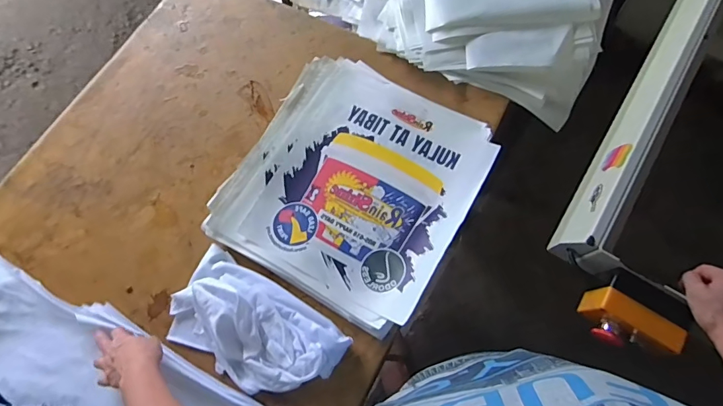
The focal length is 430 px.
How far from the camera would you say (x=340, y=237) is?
72.8cm

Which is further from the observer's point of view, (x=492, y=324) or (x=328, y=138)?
(x=492, y=324)

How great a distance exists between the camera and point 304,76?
0.822 m

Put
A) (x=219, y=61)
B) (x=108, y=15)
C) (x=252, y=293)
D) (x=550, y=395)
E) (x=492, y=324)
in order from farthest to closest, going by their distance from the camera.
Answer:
(x=108, y=15) > (x=492, y=324) > (x=219, y=61) > (x=252, y=293) > (x=550, y=395)

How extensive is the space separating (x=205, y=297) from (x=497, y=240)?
97.9 centimetres

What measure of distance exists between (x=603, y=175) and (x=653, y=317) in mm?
208

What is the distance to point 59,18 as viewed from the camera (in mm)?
1987

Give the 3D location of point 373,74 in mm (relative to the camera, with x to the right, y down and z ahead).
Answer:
(24, -247, 833)

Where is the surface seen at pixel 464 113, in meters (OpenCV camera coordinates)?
(0.196, -0.169, 0.815)

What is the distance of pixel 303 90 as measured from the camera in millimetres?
815

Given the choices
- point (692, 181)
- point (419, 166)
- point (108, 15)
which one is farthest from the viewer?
point (108, 15)

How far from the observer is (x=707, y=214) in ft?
5.139

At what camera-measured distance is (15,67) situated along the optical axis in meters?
1.897

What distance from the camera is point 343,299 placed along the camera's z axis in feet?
2.278

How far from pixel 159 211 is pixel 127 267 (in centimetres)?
10.6

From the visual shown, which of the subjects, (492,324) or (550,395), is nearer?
(550,395)

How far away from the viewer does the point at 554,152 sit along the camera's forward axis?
1400mm

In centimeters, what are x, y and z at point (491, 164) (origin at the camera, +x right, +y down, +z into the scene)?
(22.5, -6.8, 74.4)

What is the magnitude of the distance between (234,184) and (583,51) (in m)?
0.695

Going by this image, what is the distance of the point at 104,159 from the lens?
81.4cm

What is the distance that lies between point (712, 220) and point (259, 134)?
1.658 meters

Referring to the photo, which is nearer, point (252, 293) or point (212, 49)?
point (252, 293)

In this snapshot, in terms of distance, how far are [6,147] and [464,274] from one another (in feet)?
6.046
